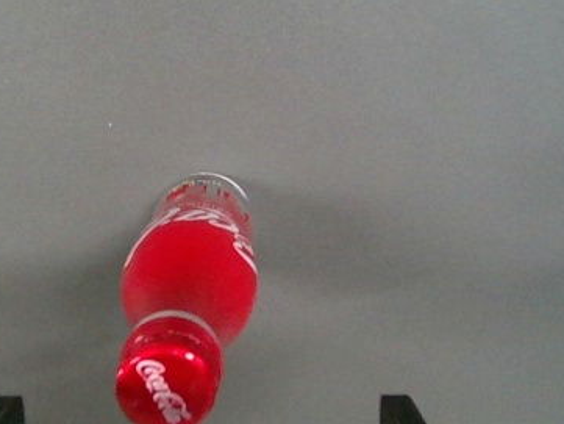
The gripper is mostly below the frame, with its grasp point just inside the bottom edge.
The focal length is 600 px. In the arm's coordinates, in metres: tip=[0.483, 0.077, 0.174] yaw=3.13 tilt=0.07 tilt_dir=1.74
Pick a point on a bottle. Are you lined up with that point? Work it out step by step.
Bottle: at (189, 282)
Going straight down, the gripper lands at: (195, 406)
Error right in the picture: about -0.003 m
Error up in the picture: about 0.020 m
Picture right, in the arm's axes = (cos(yaw), sin(yaw)) = (cos(3.13), sin(3.13)) = (-1.000, 0.012)
Picture up, in the arm's axes = (-sin(yaw), cos(yaw)) = (-0.012, -1.000)
Move = error right * picture right + error up * picture up = -0.003 * (-1.000, 0.012) + 0.020 * (-0.012, -1.000) = (0.003, -0.020) m
Target = tip + move = (0.483, 0.077) + (0.003, -0.020) = (0.486, 0.057) m
Distance to move = sqrt(0.003^2 + (-0.020)^2) = 0.02022 m
Lined up (within 0.02 m)? 0.02022 >= 0.02, so no
